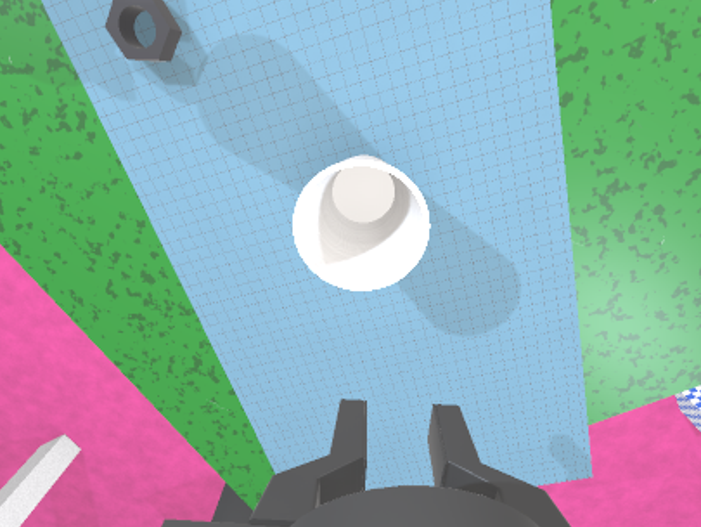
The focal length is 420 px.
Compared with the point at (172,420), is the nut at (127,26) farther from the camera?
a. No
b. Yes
a.
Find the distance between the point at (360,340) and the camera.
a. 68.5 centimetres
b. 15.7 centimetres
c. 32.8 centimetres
c.
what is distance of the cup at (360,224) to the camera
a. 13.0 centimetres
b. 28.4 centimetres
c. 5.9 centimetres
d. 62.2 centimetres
b.
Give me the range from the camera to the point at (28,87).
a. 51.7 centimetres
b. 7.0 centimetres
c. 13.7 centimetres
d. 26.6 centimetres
d.
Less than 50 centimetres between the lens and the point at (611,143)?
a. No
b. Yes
b.
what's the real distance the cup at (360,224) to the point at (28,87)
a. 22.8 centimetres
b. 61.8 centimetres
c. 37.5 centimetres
a.
